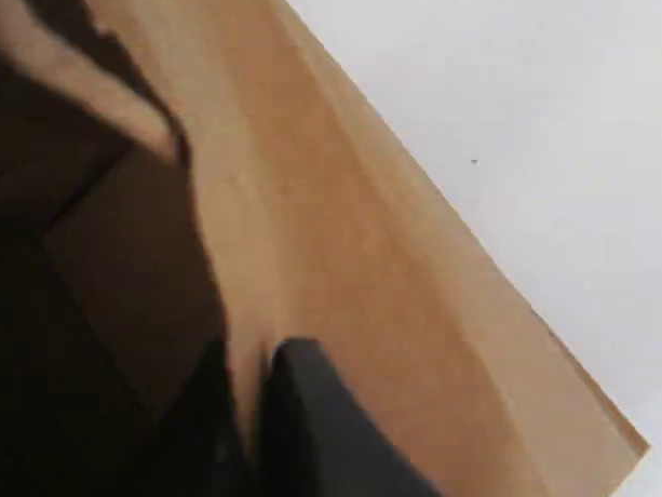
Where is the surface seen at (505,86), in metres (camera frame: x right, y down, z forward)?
(0.063, -0.058, 0.357)

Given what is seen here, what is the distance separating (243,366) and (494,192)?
0.259 m

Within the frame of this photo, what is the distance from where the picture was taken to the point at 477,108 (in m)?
0.359

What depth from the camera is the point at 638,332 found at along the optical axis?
33.5 cm

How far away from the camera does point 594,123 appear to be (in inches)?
13.60

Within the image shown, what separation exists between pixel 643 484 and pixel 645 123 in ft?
0.387

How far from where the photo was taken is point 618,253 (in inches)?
13.35

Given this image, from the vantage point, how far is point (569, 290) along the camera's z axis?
13.50 inches

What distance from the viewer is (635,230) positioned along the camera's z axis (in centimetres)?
33.8

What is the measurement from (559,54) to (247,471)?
0.287m

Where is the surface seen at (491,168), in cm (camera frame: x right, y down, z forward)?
(5.7, -2.9, 35.5)

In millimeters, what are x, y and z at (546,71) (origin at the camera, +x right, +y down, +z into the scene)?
(77, -63, 353)

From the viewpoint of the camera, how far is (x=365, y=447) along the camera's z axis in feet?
0.298

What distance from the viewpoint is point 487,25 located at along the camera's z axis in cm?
36.3

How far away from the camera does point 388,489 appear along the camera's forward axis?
0.083 meters
